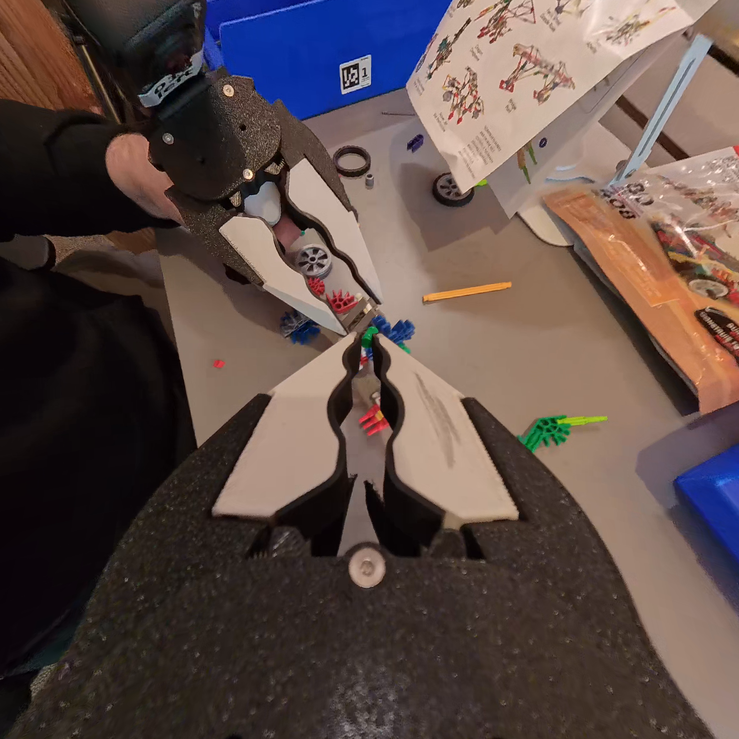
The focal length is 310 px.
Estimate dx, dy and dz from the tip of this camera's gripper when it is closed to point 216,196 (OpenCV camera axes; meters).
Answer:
(-0.091, -0.087, 0.031)

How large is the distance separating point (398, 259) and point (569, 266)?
17.1 centimetres

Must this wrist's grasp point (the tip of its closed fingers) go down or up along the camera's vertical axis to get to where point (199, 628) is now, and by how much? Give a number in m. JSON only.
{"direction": "down", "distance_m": 0.052}

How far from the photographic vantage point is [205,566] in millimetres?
55

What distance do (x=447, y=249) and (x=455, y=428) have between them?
0.28 metres

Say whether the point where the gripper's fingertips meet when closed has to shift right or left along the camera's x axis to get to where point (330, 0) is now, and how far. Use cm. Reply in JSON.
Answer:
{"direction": "left", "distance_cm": 3.8}

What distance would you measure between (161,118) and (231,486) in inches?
8.32

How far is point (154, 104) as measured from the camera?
0.16m

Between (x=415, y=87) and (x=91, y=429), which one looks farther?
(x=415, y=87)

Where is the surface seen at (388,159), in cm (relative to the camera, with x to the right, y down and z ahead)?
(2.3, -24.9, 36.8)

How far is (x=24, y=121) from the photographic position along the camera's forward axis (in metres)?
0.24

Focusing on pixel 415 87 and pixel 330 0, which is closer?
pixel 415 87

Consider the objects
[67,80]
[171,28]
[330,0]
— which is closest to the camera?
[171,28]

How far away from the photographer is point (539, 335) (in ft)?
0.94

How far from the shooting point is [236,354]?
28.4cm

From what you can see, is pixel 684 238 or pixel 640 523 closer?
pixel 640 523

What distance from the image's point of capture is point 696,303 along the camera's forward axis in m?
0.28

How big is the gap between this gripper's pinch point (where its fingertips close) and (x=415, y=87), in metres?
0.27

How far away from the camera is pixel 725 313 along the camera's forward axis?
0.893 feet

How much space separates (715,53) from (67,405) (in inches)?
36.96

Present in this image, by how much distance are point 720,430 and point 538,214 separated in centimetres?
25.1

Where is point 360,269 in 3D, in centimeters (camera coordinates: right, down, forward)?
(-0.6, -6.8, 21.1)

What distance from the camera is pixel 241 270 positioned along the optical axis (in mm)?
196

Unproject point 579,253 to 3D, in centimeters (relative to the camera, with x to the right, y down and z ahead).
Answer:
(20.9, -11.6, 30.9)

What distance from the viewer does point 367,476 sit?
24.5cm

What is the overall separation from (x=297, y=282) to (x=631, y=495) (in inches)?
11.53

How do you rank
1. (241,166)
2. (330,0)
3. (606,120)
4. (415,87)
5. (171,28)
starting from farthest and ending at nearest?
1. (606,120)
2. (330,0)
3. (415,87)
4. (241,166)
5. (171,28)
